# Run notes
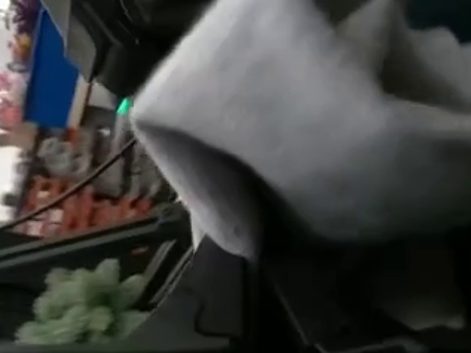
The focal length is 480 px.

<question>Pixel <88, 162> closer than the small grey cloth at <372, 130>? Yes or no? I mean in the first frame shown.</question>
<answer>no</answer>
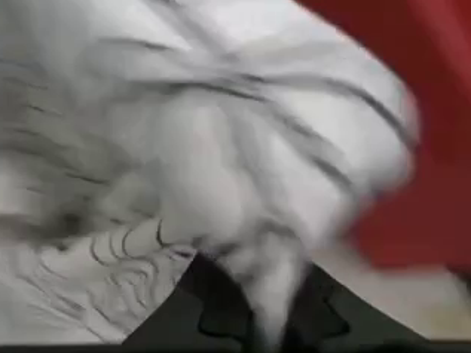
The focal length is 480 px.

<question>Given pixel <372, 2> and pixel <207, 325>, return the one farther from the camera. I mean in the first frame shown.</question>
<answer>pixel <372, 2></answer>
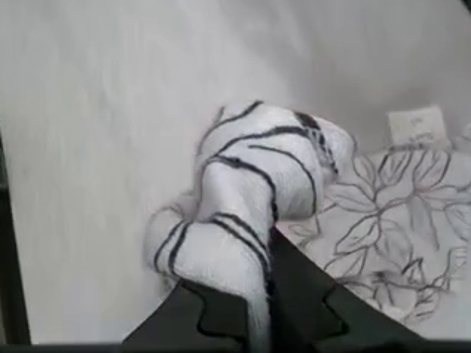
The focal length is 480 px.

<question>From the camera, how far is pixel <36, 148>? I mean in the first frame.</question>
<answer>146.8 in</answer>
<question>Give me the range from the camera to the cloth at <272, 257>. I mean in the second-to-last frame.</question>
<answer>3.4 in</answer>
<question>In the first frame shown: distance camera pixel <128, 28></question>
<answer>9.4 in</answer>
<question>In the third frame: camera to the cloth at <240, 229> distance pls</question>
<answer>3.7 in</answer>
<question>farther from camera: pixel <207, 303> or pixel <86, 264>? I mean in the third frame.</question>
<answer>pixel <86, 264></answer>
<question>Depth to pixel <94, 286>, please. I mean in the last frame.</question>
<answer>16.5 in</answer>
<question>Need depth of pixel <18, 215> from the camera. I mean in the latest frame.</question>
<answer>17.1 in</answer>
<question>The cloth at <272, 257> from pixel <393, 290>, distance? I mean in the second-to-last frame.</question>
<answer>17.7 in</answer>
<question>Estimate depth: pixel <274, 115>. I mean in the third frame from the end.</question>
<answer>3.5 in</answer>
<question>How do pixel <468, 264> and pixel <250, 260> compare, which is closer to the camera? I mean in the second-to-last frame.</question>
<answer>pixel <250, 260></answer>
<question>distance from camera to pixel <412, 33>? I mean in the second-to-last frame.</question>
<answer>12.1 in</answer>
